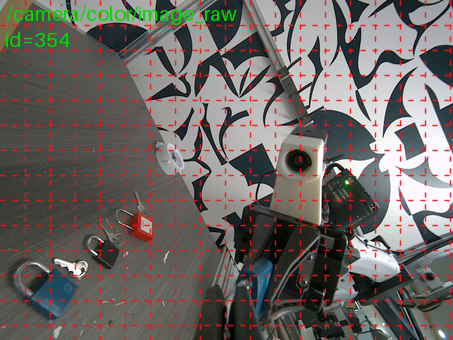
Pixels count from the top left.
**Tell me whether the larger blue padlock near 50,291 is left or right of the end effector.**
left

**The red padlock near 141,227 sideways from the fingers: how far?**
left: 15.4 centimetres

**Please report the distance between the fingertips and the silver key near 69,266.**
26.8 centimetres

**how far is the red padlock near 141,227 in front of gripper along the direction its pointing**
25.9 centimetres

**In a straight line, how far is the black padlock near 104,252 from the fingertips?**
28.8 centimetres

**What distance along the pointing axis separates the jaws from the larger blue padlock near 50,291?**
9.5 centimetres

